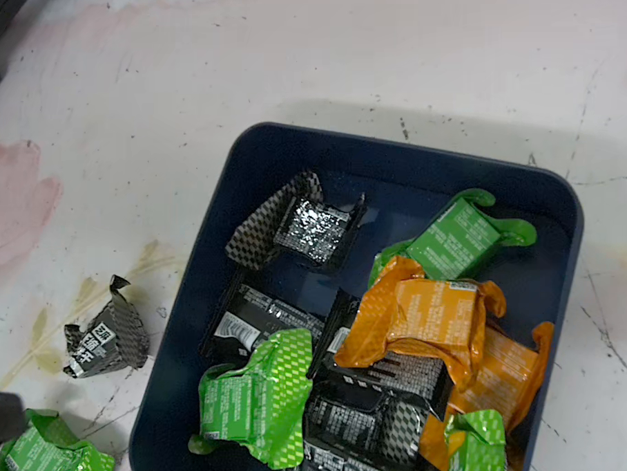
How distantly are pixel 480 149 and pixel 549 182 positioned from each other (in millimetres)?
79

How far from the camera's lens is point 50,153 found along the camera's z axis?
42.6 centimetres

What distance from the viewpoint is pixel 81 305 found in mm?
364

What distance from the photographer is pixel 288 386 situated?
252 millimetres

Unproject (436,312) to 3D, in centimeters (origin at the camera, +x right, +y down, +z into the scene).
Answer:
(5.9, 3.4, 21.4)

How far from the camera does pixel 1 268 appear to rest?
0.411m

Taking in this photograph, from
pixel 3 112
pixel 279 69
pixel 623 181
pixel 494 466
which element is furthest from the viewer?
pixel 3 112

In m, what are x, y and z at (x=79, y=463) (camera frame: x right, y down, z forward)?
(-0.143, 0.134, 0.308)

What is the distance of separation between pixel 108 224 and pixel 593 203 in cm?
33.3

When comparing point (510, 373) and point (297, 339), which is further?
point (297, 339)

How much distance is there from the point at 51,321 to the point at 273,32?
0.839 feet

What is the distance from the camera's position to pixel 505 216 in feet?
0.813

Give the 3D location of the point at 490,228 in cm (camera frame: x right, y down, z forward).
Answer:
(9.3, -0.3, 23.2)

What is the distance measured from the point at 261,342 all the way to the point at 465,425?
0.402 feet

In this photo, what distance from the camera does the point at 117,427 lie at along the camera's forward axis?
1.054 ft

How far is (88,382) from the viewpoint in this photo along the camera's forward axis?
0.342 metres

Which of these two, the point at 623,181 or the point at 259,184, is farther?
the point at 259,184

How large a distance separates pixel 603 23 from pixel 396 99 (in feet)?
0.421

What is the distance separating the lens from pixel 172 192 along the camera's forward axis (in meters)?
0.359

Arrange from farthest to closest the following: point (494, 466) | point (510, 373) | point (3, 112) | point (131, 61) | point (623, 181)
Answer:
point (3, 112) > point (131, 61) > point (623, 181) > point (510, 373) > point (494, 466)

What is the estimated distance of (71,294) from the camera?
0.372 metres

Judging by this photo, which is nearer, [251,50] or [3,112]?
[251,50]

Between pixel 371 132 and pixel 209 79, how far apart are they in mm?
142
